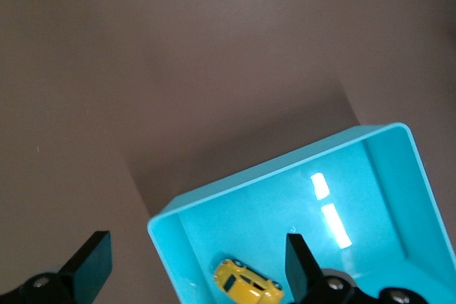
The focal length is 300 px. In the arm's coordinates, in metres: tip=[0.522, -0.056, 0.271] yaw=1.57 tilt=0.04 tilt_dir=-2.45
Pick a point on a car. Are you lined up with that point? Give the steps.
Car: pixel (248, 285)
Spot straight below the gripper: (215, 155)
Offset right in the image ≈ 0.043 m
Offset up in the image ≈ -0.173 m
Image right, in the arm's axes = (cos(yaw), sin(yaw)) = (cos(1.57), sin(1.57)) = (0.001, 1.000)
Image up, in the arm's axes = (-sin(yaw), cos(yaw)) = (-1.000, 0.001)
Move = offset right · image right + offset up · image up = 0.043 · (0.001, 1.000) + (-0.173) · (-1.000, 0.001) = (0.173, 0.043) m
Goal = tip + move = (0.522, -0.056) + (0.173, 0.043) = (0.695, -0.013) m
Length of the move = √(0.173² + 0.043²) = 0.178 m
Lined up (within 0.02 m)? 0.178 ≥ 0.02, so no
